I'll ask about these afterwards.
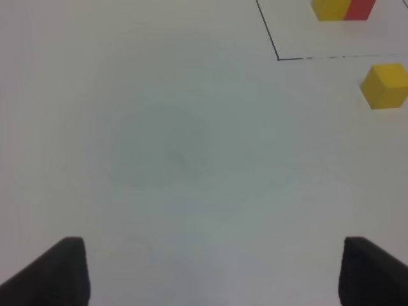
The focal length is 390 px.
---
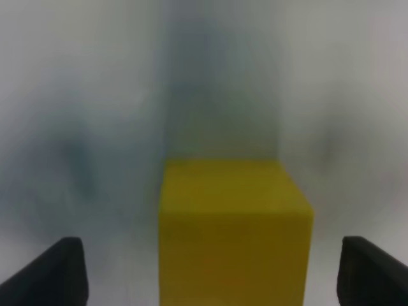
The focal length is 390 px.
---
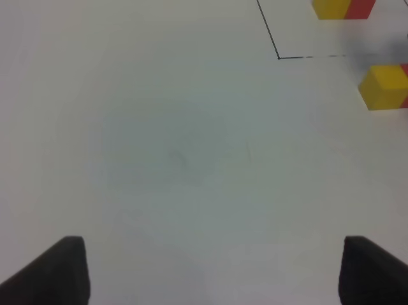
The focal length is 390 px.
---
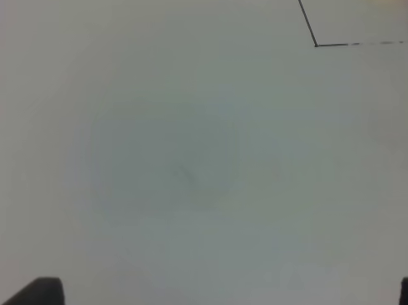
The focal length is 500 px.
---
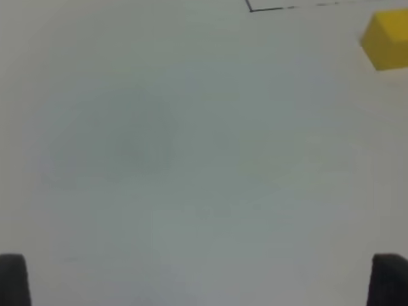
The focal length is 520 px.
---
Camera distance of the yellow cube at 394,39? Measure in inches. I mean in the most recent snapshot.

18.6 in.

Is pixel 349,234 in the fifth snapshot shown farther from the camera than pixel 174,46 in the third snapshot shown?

No.

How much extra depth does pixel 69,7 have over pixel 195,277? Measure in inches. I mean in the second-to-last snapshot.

7.3 in.

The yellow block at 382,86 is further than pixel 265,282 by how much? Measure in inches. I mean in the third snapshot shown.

4.0 in.

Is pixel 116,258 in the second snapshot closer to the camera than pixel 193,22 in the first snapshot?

Yes.

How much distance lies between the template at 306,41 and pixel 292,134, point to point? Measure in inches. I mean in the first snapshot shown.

6.8 in.

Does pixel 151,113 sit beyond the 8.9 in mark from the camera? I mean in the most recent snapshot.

Yes.

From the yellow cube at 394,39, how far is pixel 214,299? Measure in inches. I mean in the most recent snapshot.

11.1 in.

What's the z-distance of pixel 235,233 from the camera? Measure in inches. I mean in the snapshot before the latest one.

15.9 in.

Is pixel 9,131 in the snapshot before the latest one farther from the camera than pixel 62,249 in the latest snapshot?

Yes.

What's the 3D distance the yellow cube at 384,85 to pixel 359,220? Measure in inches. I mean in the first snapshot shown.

6.7 in.

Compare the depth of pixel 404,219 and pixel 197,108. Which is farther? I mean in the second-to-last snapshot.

Pixel 197,108.

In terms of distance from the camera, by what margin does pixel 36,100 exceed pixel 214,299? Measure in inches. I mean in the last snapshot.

3.5 in.

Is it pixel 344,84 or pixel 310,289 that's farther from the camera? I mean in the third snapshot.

Pixel 344,84.

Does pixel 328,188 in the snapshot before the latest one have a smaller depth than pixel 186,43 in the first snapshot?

Yes.

